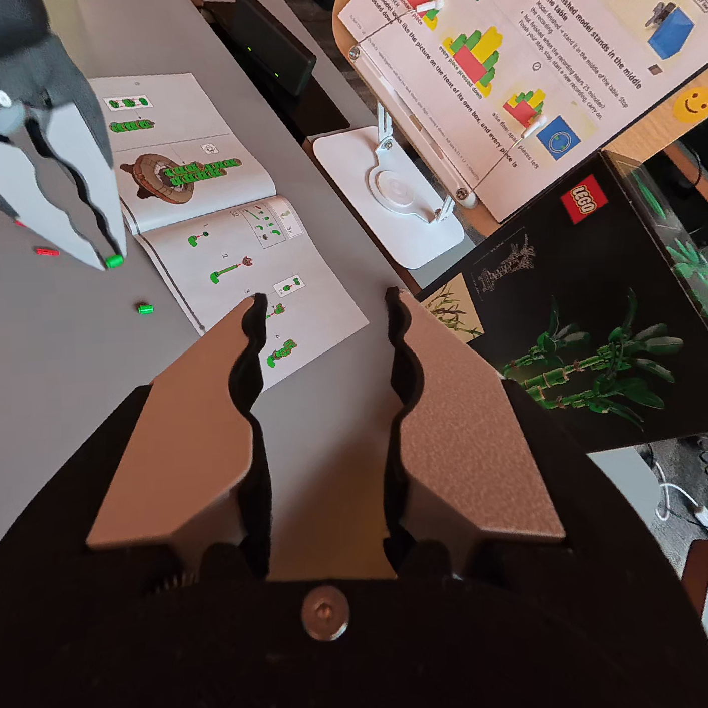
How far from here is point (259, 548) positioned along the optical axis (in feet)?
1.076

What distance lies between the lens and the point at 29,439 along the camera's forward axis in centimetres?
27.9

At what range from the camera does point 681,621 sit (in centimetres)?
5.8

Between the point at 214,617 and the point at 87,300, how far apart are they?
35.9 centimetres

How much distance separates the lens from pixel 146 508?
66 mm

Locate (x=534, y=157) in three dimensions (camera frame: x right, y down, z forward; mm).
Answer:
(167, -187, 380)

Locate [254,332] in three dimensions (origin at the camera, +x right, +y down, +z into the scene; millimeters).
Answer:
(-31, -7, 118)

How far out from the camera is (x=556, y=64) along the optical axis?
35.0cm

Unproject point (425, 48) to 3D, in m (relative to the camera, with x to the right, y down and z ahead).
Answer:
(0.069, -0.306, 0.389)

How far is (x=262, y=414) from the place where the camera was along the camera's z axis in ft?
1.214

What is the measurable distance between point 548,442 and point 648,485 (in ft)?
2.167

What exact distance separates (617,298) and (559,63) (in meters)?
0.228

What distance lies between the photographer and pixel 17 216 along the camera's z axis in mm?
224

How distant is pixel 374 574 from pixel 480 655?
356mm

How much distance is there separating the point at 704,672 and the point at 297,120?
0.619 metres

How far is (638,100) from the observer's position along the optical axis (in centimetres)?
33.4

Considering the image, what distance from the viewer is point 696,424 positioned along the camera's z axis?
25.6 centimetres

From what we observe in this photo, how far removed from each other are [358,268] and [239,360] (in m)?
0.409
